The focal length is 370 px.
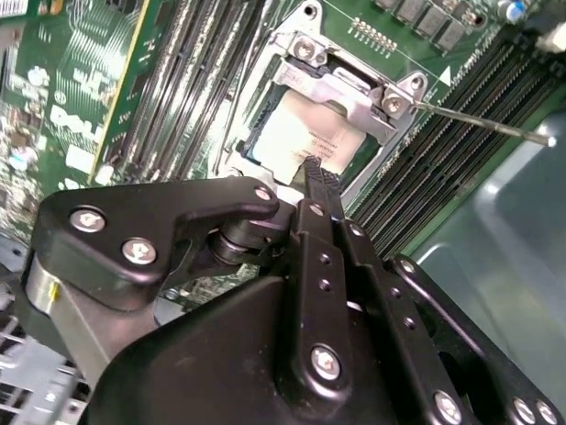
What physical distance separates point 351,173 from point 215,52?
0.281 ft

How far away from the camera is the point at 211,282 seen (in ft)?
0.759

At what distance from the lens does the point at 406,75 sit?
15.9 centimetres

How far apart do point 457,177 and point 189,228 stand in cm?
14.8

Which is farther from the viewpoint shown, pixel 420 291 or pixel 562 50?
pixel 562 50

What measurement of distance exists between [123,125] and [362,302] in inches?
4.99

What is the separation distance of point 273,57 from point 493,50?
0.093m

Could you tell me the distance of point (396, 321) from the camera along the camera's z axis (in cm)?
8.1

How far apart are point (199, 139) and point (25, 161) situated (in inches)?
3.47

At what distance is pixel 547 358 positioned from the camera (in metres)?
0.126

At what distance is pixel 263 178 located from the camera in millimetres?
182

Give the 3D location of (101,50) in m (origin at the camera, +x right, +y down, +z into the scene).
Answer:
(-0.079, -0.070, 0.157)

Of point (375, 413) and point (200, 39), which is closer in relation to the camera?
point (375, 413)

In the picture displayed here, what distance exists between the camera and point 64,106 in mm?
171

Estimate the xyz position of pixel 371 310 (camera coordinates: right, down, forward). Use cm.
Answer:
(2.2, 2.4, 8.9)

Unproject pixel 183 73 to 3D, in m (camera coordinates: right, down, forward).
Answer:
(-0.043, -0.060, 0.158)

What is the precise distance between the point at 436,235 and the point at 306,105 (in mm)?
106

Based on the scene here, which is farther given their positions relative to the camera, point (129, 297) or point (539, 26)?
point (539, 26)

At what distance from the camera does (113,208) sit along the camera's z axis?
0.077 m

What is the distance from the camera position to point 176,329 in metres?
0.064

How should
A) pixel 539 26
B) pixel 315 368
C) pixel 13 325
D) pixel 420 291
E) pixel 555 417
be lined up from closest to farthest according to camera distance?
pixel 315 368, pixel 555 417, pixel 420 291, pixel 539 26, pixel 13 325

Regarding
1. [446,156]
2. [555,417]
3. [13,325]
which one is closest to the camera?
[555,417]

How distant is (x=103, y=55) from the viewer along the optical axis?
158 millimetres
